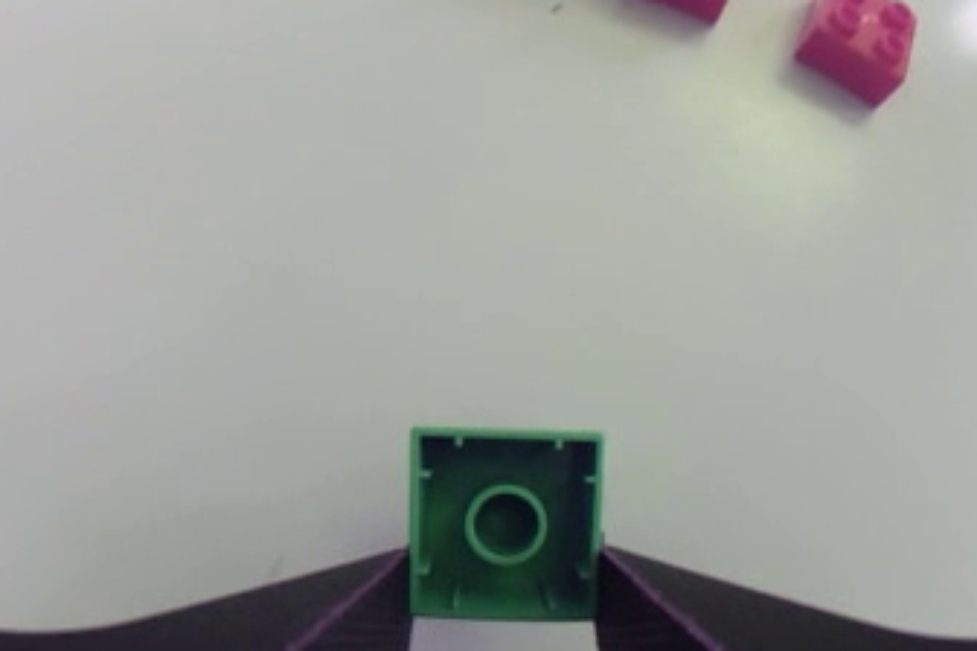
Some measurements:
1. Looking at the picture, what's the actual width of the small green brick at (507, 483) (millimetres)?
32 millimetres
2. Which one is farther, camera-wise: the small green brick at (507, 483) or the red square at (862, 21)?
the red square
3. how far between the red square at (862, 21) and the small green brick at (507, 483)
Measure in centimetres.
16.4 centimetres
